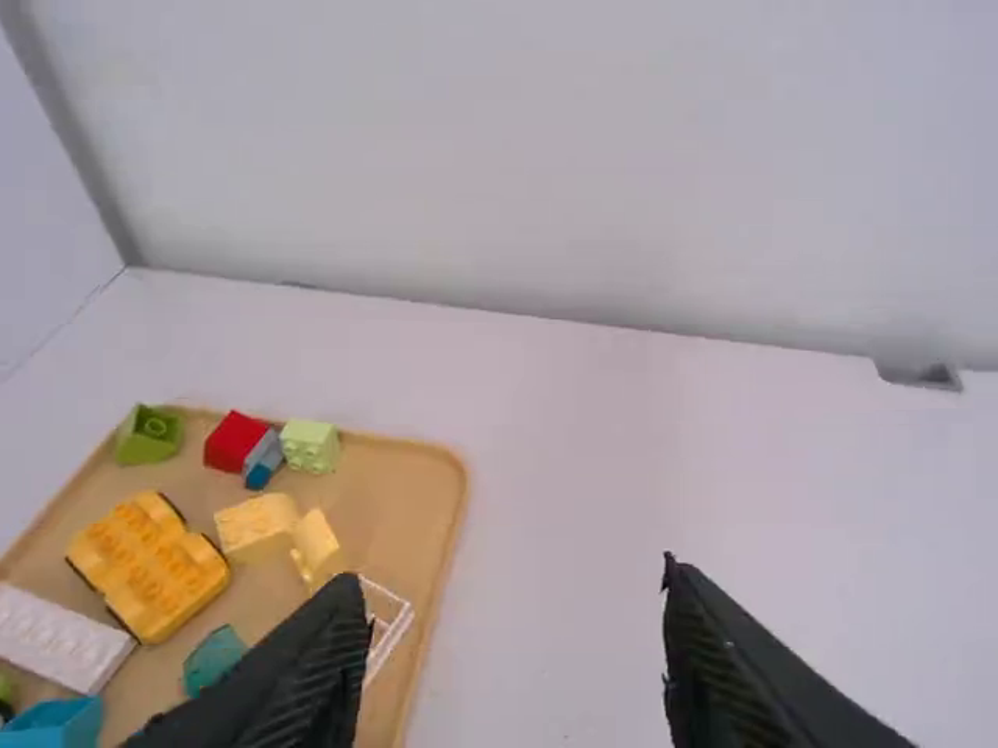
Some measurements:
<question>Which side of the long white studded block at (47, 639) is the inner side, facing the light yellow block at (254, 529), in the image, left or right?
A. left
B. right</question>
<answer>B</answer>
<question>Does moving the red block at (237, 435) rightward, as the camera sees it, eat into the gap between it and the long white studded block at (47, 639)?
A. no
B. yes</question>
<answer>A</answer>
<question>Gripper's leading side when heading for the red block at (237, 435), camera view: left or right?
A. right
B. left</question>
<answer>B</answer>
